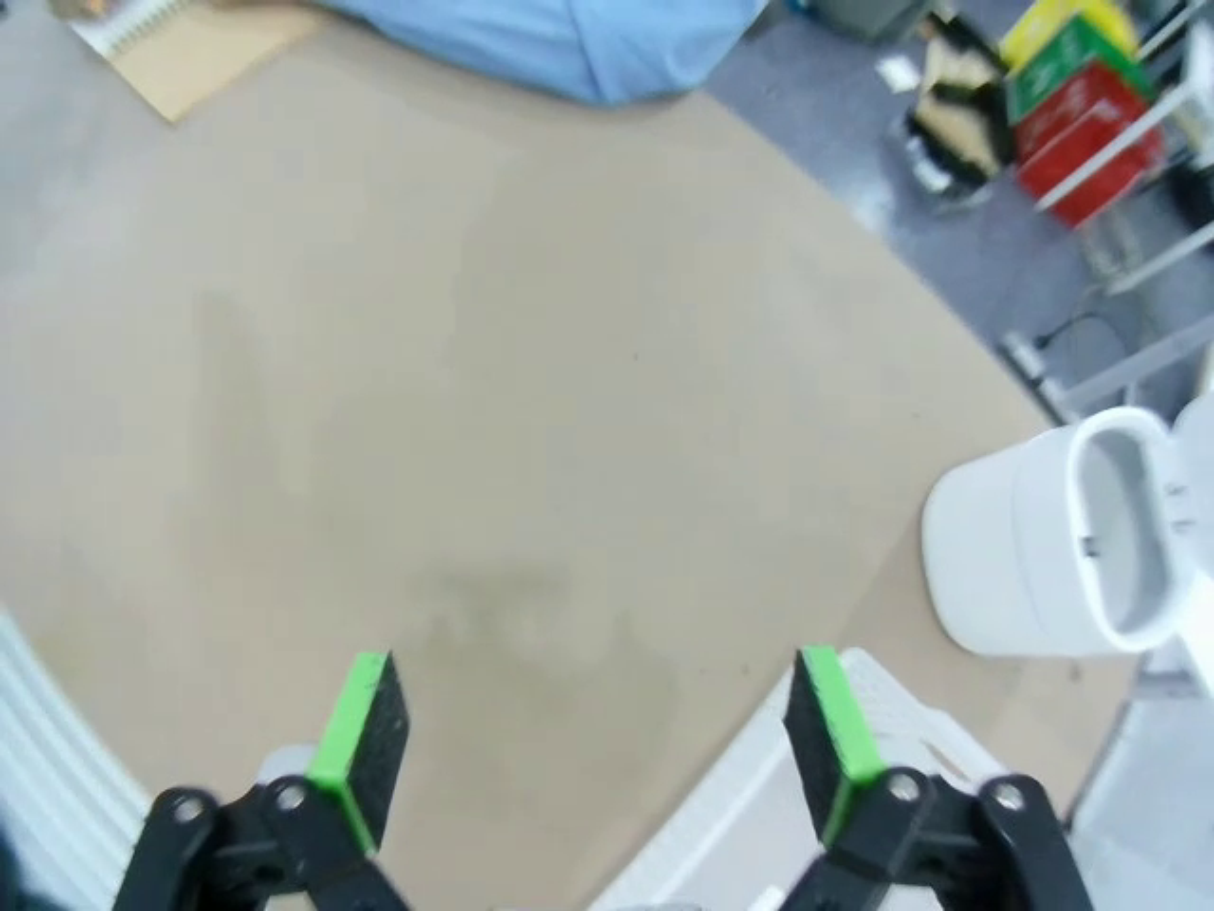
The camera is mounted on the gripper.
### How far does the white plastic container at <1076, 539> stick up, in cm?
13.8

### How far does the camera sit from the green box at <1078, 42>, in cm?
146.2

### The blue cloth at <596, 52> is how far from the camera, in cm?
39.6

